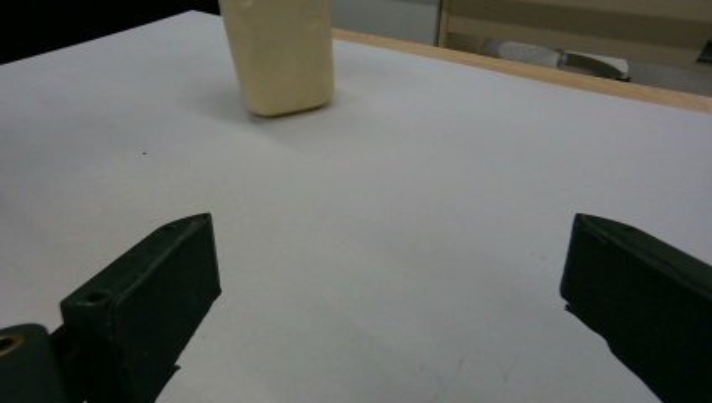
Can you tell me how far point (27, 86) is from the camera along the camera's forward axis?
15.67 inches

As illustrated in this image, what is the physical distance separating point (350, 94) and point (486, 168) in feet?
0.522

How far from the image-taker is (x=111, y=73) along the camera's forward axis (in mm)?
421

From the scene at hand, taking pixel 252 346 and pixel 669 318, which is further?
pixel 252 346

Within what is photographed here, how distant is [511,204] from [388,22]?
1.467m

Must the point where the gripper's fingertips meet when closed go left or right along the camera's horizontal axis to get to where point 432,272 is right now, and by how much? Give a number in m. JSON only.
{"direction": "right", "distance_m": 0.032}

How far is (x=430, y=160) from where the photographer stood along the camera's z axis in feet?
0.878

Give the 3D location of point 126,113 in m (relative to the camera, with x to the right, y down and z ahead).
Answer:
(-0.216, -0.083, 0.343)

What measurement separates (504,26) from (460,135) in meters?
1.241

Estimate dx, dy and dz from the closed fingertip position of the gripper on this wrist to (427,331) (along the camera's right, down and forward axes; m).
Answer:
(0.024, 0.053, 0.055)

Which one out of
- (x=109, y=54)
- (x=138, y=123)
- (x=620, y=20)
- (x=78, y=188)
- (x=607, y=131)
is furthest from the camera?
(x=620, y=20)

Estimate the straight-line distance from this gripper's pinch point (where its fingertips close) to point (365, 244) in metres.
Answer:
0.098

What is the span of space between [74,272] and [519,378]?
9.10 inches

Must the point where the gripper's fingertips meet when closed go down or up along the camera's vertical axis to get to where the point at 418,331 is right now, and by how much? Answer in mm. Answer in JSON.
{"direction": "down", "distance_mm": 53}

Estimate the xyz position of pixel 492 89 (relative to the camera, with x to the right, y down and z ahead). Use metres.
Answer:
(0.133, -0.108, 0.353)

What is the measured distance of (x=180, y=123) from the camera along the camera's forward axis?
324mm

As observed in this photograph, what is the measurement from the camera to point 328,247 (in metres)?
0.208

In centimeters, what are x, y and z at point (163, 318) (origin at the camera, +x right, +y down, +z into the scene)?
(-3.6, 2.2, 6.8)

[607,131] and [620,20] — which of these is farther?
[620,20]

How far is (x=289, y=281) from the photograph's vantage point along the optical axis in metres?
0.191

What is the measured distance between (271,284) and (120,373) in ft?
0.434

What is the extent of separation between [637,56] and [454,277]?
1.350 meters

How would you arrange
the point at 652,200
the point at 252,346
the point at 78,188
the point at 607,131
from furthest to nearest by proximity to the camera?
the point at 607,131 > the point at 78,188 > the point at 652,200 > the point at 252,346

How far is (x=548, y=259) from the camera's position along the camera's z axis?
19.6 cm

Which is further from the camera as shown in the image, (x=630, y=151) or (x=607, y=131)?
(x=607, y=131)

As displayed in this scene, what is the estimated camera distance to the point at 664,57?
1.099 meters

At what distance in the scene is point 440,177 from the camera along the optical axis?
0.252 m
